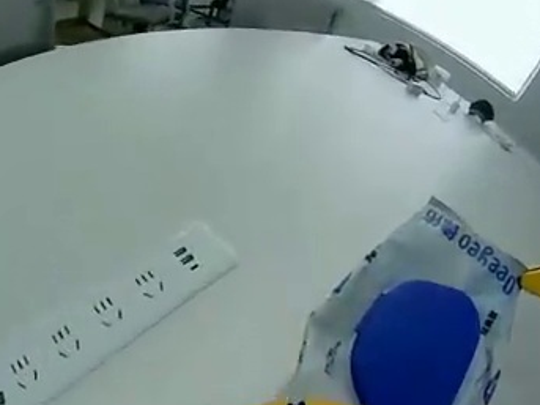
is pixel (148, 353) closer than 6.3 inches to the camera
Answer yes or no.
No

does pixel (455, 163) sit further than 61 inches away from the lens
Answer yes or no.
No

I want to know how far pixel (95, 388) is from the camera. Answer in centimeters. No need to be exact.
Its depth is about 18 centimeters.

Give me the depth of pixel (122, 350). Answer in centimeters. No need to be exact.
Close to 21 centimeters.

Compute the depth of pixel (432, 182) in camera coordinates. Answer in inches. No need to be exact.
I'd estimate 21 inches.

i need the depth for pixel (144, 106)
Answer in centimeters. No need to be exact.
Its depth is about 44 centimeters.

